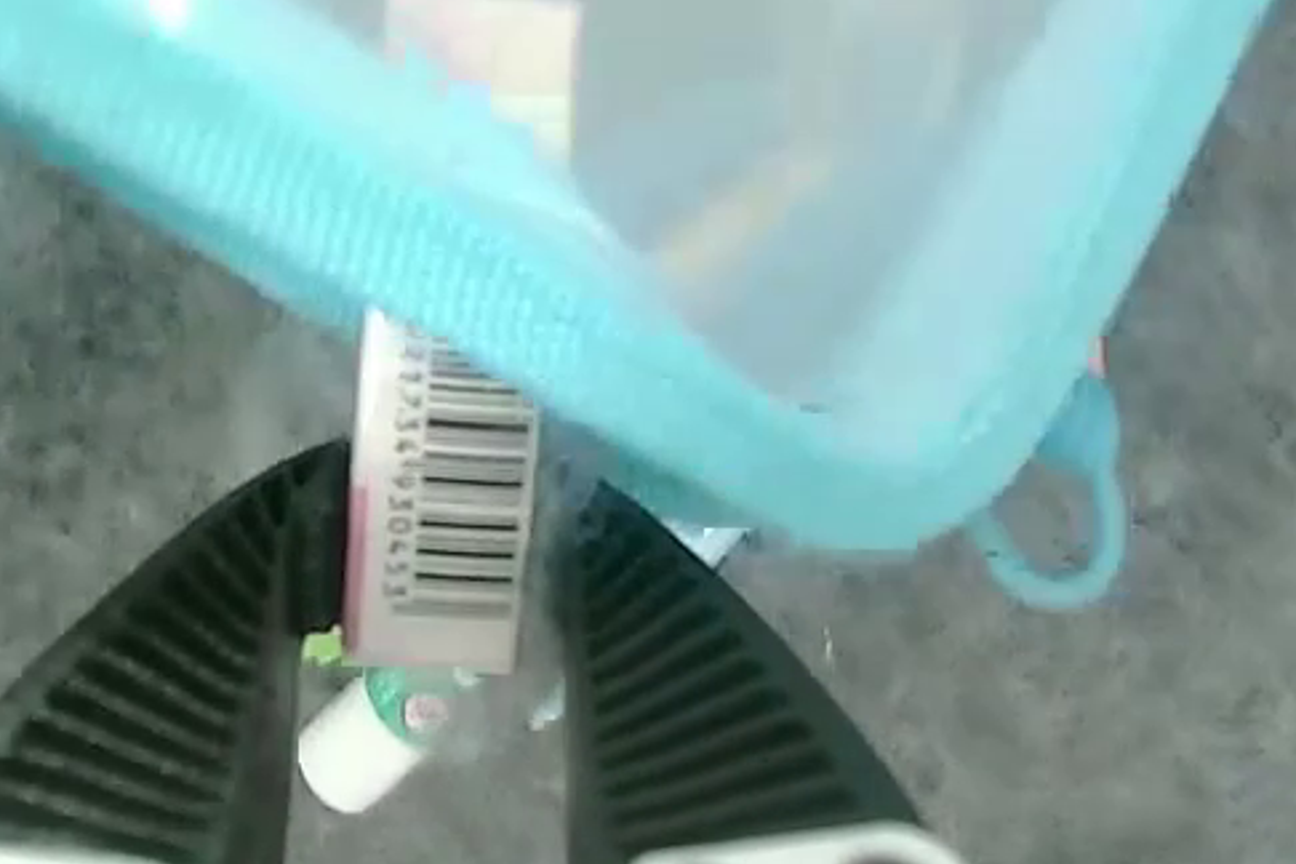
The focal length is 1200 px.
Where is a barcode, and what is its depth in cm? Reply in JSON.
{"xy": [446, 438], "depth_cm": 11.0}
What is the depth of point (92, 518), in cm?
22.4
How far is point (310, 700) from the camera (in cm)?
23.7
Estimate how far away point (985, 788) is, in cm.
24.4
